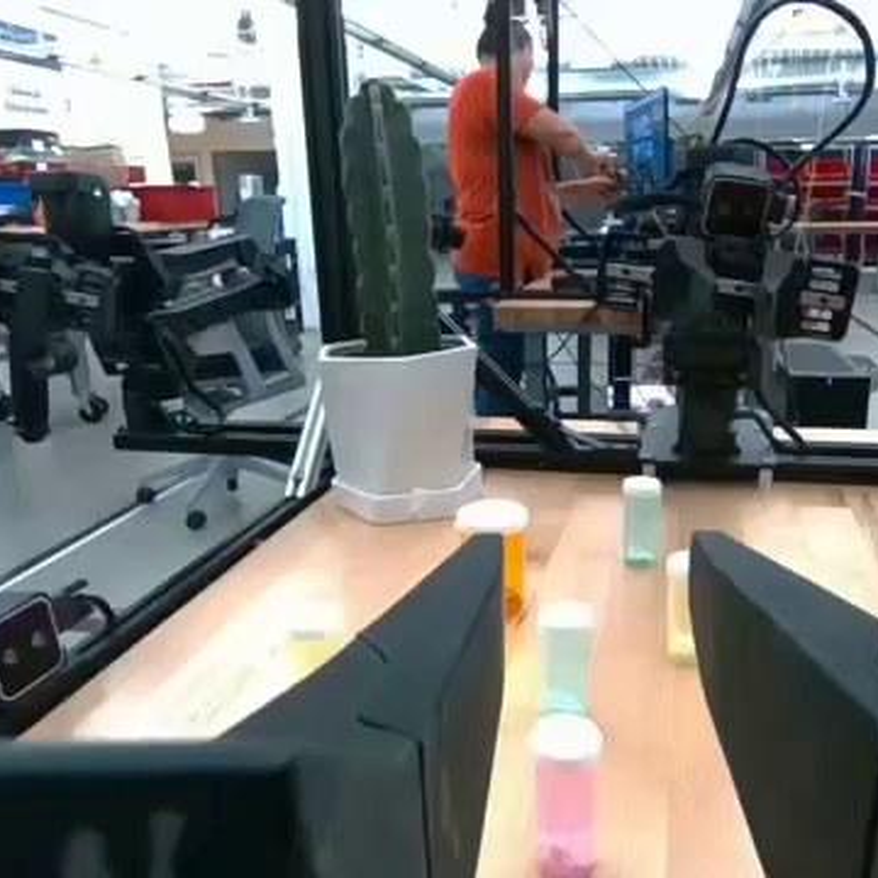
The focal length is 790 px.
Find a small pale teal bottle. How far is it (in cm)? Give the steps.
Pixel: (645, 491)
Edge pixels: (642, 476), (642, 564)
Size in pixels = 564 - 476 = 88 px
Actual size: about 6.7 cm
Depth = focal length * actual size / size in pixels = 790 * 6.7 / 88 = 60.1 cm
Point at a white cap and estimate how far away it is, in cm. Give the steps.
Pixel: (564, 740)
Edge pixels: (530, 737), (601, 737)
Size in pixels = 601 - 530 = 71 px
Actual size: about 2.7 cm
Depth = focal length * actual size / size in pixels = 790 * 2.7 / 71 = 30.0 cm
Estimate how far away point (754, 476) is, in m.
0.75
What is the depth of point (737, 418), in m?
0.83
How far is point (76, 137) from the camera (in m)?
5.03
